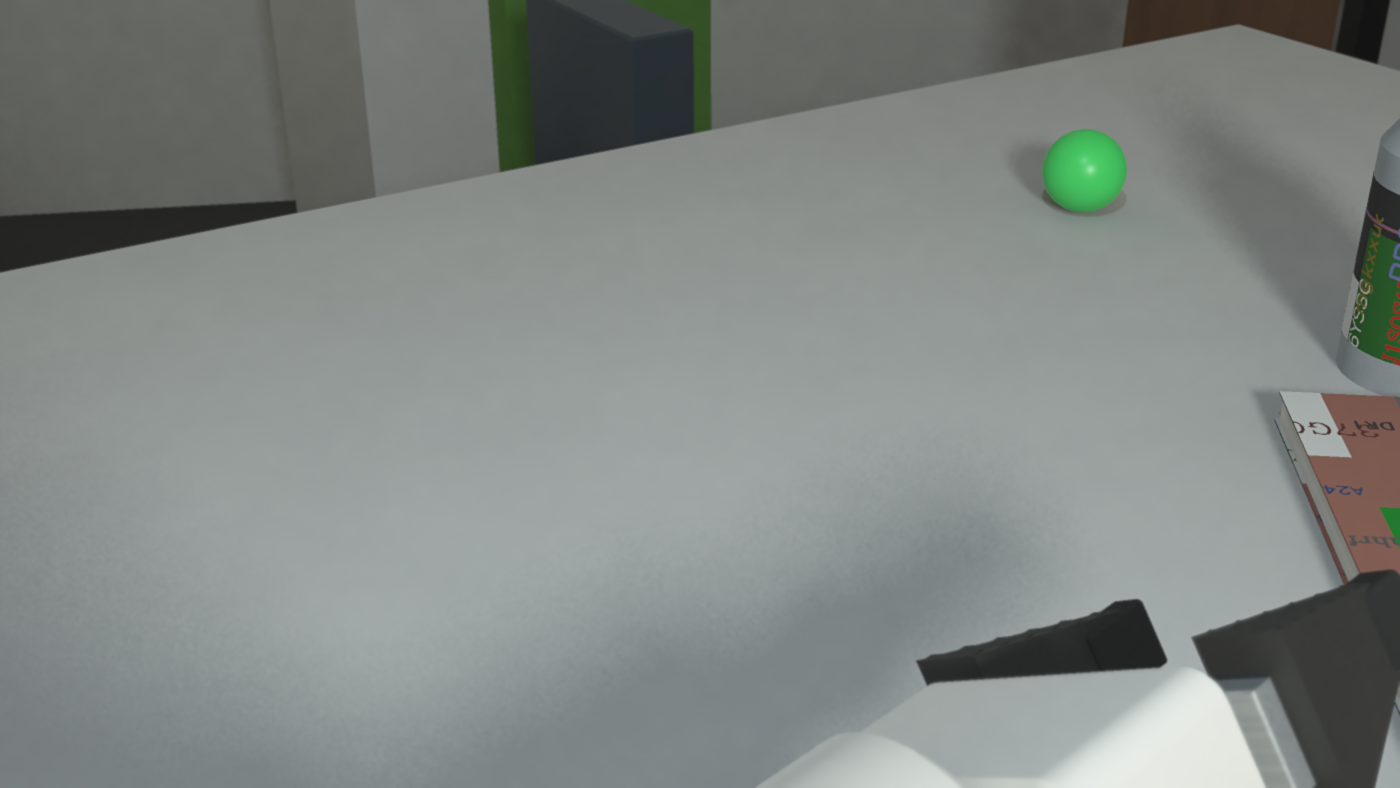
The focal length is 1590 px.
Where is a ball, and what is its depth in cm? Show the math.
Location: (1084, 170)
Edge pixels: (1042, 170), (1126, 170)
Size in pixels = 1126 - 1042 = 84 px
Real size ≈ 4.2 cm
Distance = focal length × real size / size in pixels = 1590 × 4.2 / 84 = 79.5 cm
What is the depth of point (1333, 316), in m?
0.716
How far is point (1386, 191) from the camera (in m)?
0.624
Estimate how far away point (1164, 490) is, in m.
0.584
